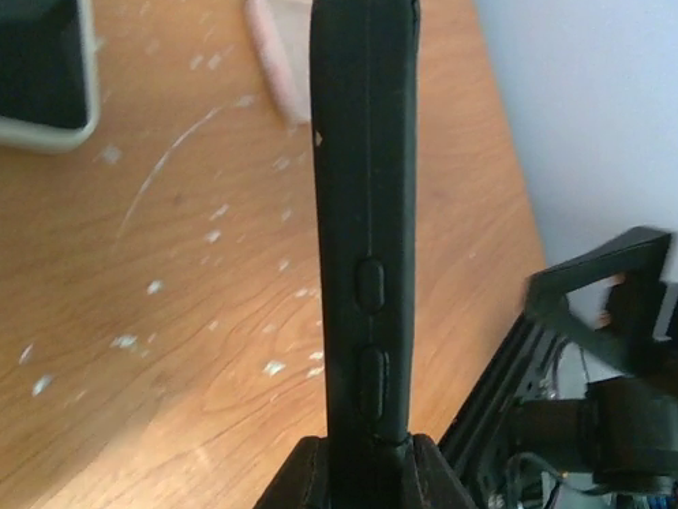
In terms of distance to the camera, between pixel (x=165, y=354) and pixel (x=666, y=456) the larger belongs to pixel (x=666, y=456).
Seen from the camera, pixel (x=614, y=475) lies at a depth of 39 centimetres.
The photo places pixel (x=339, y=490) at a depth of 8 centimetres.
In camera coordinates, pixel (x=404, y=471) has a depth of 8 centimetres.
